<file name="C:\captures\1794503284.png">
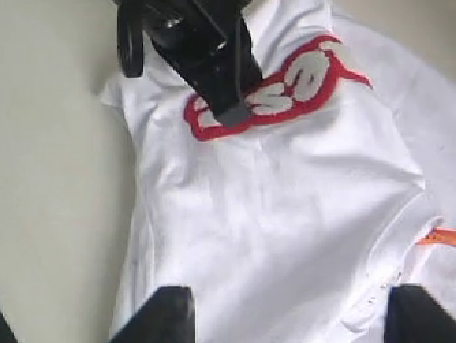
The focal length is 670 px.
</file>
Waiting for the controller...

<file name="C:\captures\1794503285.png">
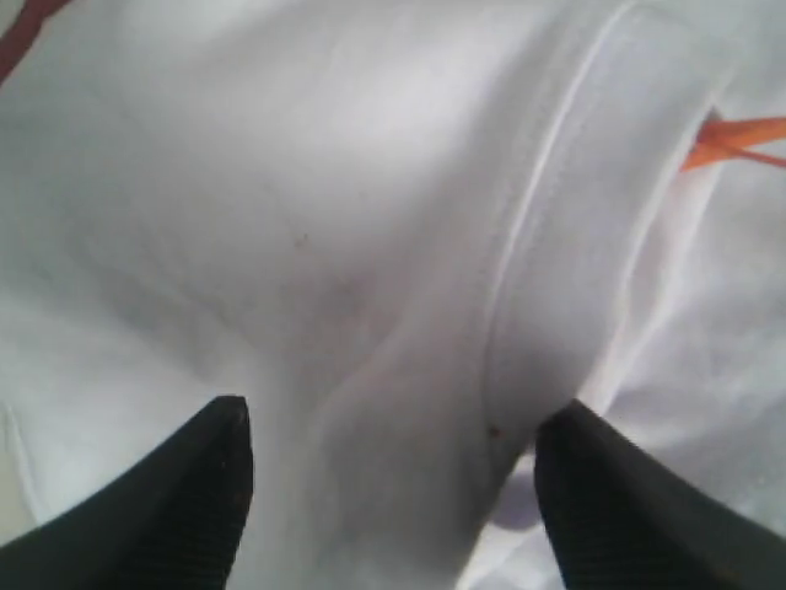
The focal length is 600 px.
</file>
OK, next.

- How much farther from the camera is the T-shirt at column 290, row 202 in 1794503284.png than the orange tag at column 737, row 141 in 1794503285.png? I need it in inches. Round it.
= 14
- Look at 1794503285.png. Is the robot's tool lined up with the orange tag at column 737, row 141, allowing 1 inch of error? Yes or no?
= No
